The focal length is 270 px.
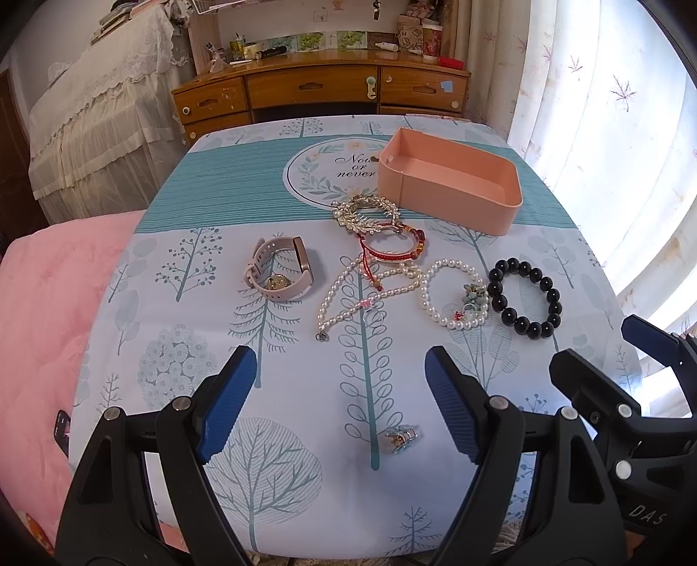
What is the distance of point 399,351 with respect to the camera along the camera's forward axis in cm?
20.1

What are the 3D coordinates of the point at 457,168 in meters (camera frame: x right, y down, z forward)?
(0.171, -0.155, 0.348)

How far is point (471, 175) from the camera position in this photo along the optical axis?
344 millimetres

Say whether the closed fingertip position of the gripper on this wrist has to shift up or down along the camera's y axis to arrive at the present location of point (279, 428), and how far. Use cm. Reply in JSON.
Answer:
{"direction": "down", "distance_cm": 7.7}

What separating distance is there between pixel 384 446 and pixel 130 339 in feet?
0.849

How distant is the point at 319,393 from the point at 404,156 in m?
0.342

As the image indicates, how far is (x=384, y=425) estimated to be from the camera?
0.167 meters

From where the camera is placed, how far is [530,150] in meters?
0.508

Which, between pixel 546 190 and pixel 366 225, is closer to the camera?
pixel 366 225

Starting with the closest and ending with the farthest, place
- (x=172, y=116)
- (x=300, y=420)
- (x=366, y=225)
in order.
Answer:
(x=300, y=420)
(x=366, y=225)
(x=172, y=116)

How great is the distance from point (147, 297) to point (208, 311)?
0.291ft

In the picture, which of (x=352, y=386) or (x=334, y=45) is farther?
(x=334, y=45)

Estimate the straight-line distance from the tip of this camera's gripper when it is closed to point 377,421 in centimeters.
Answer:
8.4

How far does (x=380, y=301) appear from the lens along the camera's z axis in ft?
0.750

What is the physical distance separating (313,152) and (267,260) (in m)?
0.223

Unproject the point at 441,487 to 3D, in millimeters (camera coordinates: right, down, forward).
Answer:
(70, 150, 133)

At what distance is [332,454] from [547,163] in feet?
2.336

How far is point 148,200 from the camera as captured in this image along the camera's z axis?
3.512ft

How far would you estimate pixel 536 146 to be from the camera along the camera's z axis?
485mm

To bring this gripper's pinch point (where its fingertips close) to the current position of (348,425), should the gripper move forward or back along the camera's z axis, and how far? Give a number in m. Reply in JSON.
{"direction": "forward", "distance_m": 0.038}

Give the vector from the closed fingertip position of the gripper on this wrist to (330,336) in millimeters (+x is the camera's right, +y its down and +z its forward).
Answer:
(-9, 16, 80)

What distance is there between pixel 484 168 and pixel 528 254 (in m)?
0.148

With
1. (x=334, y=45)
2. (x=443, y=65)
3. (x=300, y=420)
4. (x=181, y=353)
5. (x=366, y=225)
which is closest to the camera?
(x=300, y=420)

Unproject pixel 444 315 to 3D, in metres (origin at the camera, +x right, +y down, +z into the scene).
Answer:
(0.088, 0.036, 0.217)

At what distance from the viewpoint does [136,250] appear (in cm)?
28.3

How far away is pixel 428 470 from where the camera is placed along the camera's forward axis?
143 millimetres

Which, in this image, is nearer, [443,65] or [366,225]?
[366,225]
